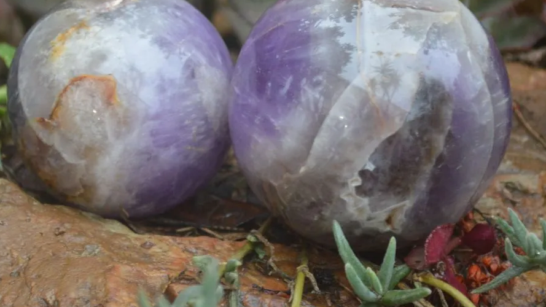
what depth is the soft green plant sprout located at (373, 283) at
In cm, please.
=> 26.1 centimetres
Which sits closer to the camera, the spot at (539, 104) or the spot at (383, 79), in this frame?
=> the spot at (383, 79)
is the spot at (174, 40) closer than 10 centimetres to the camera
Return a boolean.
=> false
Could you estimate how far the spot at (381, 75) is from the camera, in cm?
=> 26.2 centimetres
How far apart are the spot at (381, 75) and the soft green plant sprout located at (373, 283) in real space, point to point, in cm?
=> 4.5 centimetres
